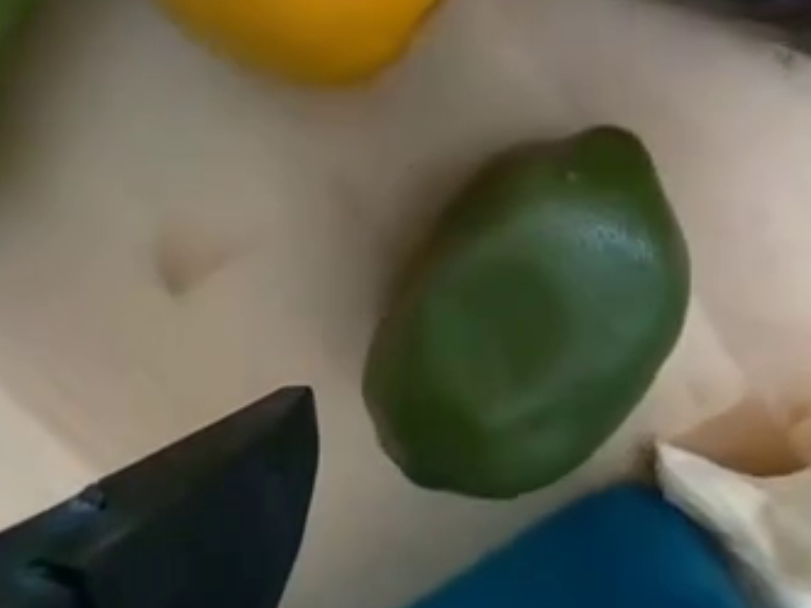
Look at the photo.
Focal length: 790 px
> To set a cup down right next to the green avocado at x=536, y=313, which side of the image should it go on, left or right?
right
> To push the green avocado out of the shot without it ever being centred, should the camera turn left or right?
left
